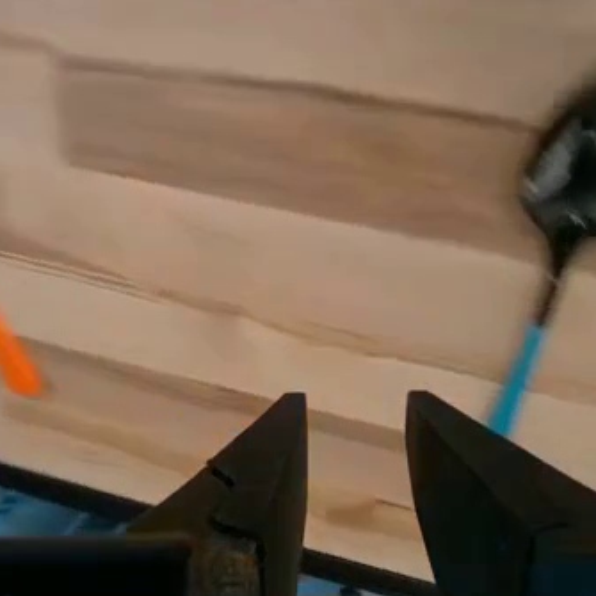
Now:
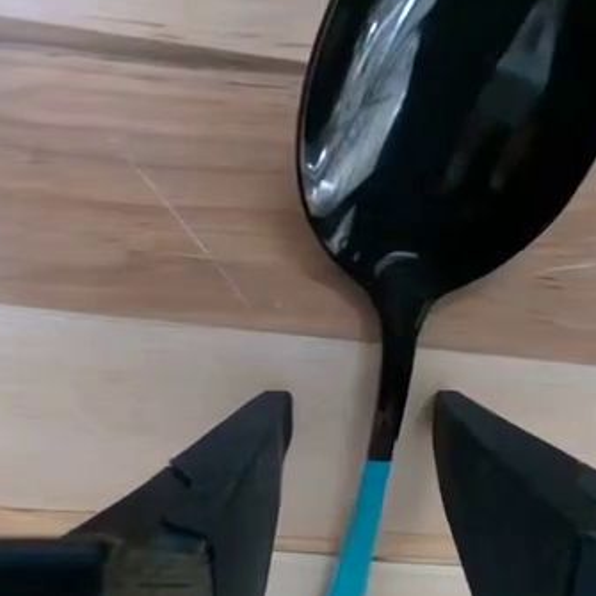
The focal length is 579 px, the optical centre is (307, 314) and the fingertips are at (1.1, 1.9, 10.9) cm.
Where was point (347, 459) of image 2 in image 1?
[521, 325]
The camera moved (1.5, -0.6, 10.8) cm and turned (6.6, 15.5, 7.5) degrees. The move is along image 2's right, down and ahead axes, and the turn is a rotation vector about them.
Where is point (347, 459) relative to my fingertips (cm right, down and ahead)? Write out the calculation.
Match in image 1: (521, 325)
Lens distortion: small
With the camera's turn undone = (521, 325) rotated by (-6.6, -15.5, -7.5) degrees = (360, 373)
Disparity in y = 373 - 459 = -86 px
Pixels from centre = 373 - 314 = 59 px
Depth = (focal length * move down - pixels from centre * move ahead) / disparity = (579 * (-0.6) - 59 * 10.8) / (-86) = (-347.4 - 637.2) / (-86) = -984.6 / (-86) = 11.4 cm
Right of the camera = (x - centre x) * depth / focal length = (347 - 307) * 11.4 / 579 = 0.8 cm
Down from the camera = (y - centre y) * depth / focal length = (459 - 314) * 11.4 / 579 = 2.9 cm
From the fingertips = (right, down, depth) - fingertips = (0.8, 2.9, 11.4) - (1.1, 1.9, 10.9) = (-0.3, 1.0, 0.5) cm
Between the fingers? maybe
